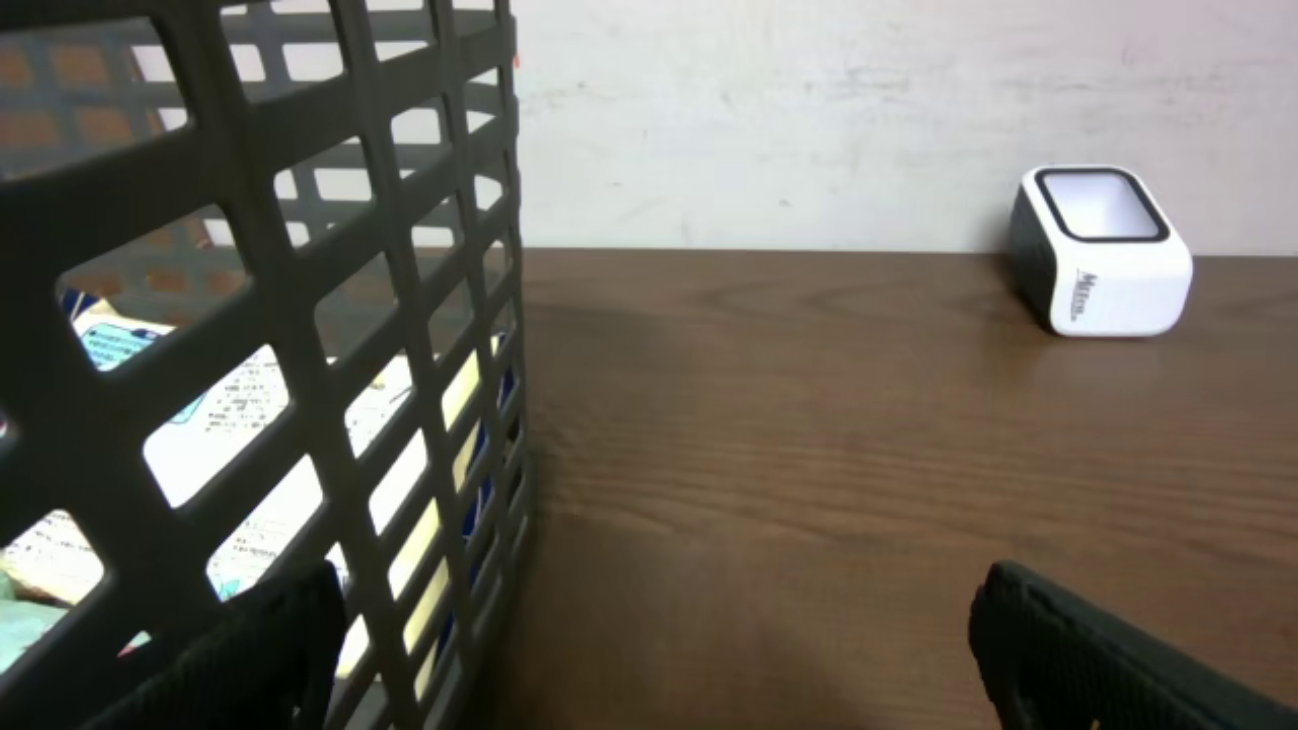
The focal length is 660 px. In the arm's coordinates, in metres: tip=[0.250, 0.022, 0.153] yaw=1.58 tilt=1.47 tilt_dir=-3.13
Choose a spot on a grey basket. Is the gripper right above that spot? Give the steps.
Grey basket: at (106, 189)
Going straight down, the gripper lands: below the picture
Gap right in the picture ≈ -0.058 m
Gap up in the picture ≈ 0.008 m
Picture right, in the arm's axes = (cos(yaw), sin(yaw)) = (cos(1.58), sin(1.58)) = (-0.009, 1.000)
Picture up, in the arm's axes = (-sin(yaw), cos(yaw)) = (-1.000, -0.009)
Move = gap right · picture right + gap up · picture up = -0.058 · (-0.009, 1.000) + 0.008 · (-1.000, -0.009) = (-0.007, -0.058) m
Goal = tip + move = (0.250, 0.022) + (-0.007, -0.058) = (0.243, -0.036) m
Distance to move = √((-0.007)² + (-0.058)²) = 0.058 m
Lined up (within 0.02 m)? 0.058 ≥ 0.02, so no
